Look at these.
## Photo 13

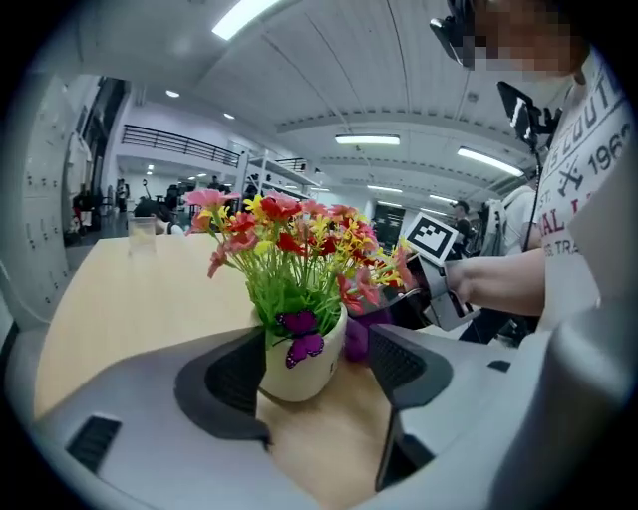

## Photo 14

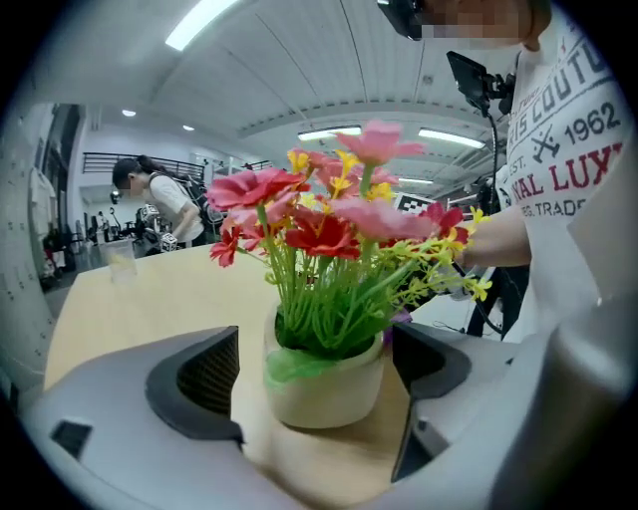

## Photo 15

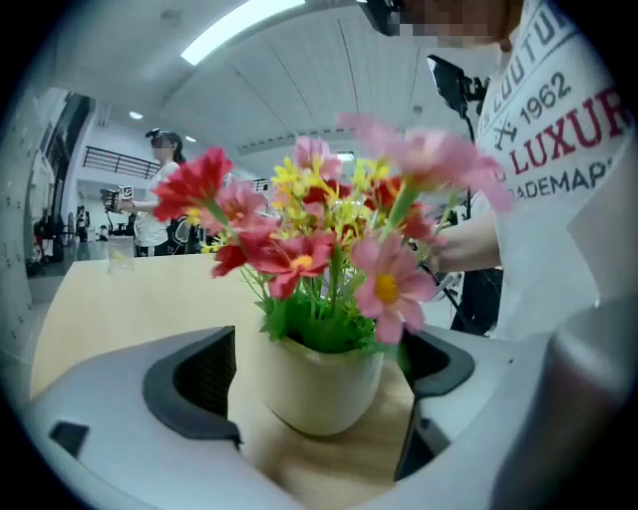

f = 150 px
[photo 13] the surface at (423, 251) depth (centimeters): 17.0
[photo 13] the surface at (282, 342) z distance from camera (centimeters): 10.7
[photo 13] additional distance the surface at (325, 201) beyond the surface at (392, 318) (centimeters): 470.1
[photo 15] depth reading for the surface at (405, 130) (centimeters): 186.9
